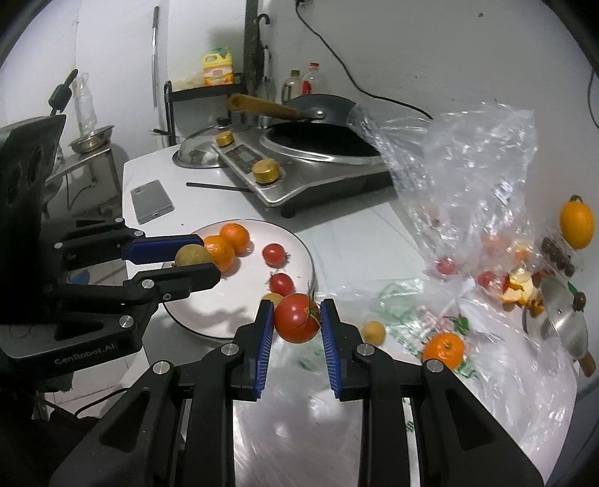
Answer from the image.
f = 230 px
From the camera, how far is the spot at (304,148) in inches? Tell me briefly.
15.0 inches.
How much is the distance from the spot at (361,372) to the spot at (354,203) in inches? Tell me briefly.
~15.4 inches
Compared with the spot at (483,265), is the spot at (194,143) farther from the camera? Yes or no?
Yes.
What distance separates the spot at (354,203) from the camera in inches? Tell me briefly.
17.0 inches from the camera.
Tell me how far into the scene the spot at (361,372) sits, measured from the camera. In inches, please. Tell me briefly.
Maybe 2.8 inches.
